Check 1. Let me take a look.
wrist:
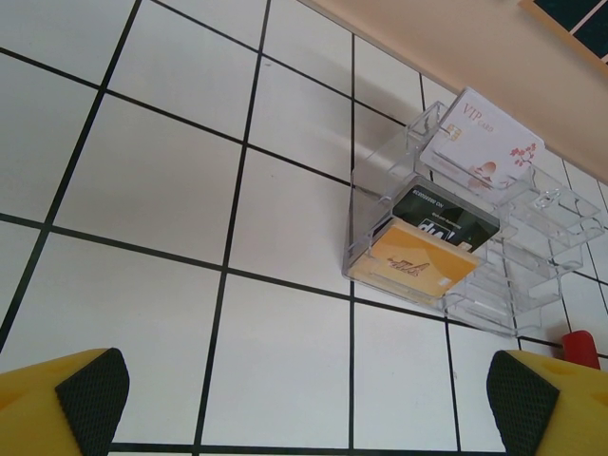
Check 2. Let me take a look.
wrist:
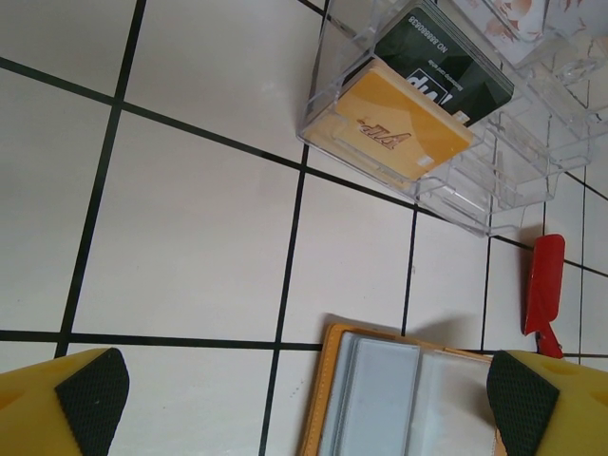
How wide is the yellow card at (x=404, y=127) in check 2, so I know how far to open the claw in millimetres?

59

